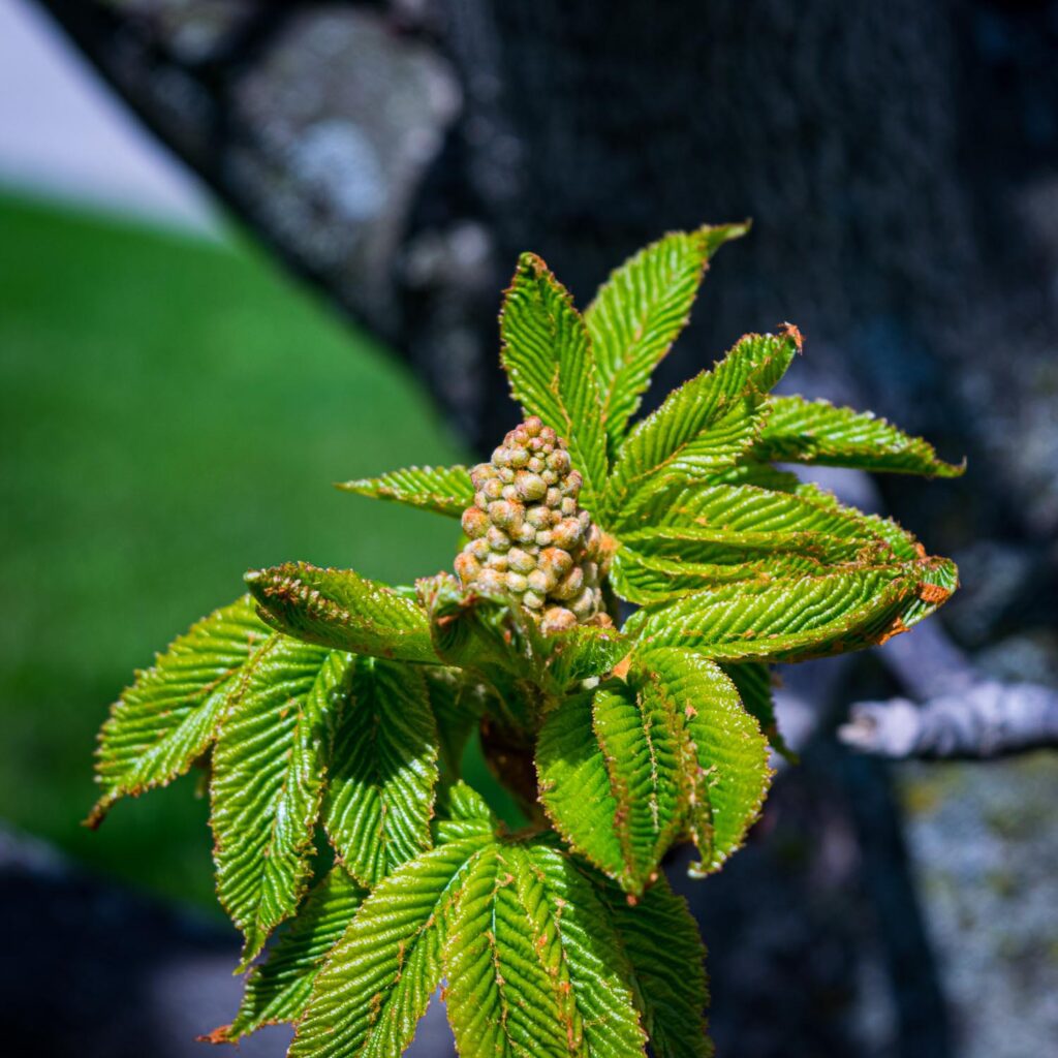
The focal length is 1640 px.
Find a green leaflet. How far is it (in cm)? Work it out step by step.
Position in the image: (273, 782)
Endpoints: (245, 963), (296, 640)
Size in the image = √((296 − 245)² + (963 − 640)²) = 327 px
Real size ≈ 5.1 cm
Distance = focal length × real size ÷ size in the image = 1640 × 5.1 ÷ 327 = 25.6 cm
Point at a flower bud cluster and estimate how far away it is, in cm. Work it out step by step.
Position in the image: (533, 530)
Endpoints: (510, 433), (557, 629)
Size in the image = √((557 − 510)² + (629 − 433)²) = 202 px
Real size ≈ 3.2 cm
Distance = focal length × real size ÷ size in the image = 1640 × 3.2 ÷ 202 = 26.0 cm
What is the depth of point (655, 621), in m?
0.257
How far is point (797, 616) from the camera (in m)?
0.243
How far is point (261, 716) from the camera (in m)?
0.260
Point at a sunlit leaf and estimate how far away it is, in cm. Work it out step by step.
Position in the image: (421, 488)
Endpoints: (340, 484), (473, 491)
Size in the image = √((473 − 340)² + (491 − 484)²) = 133 px
Real size ≈ 2.3 cm
Distance = focal length × real size ÷ size in the image = 1640 × 2.3 ÷ 133 = 28.4 cm
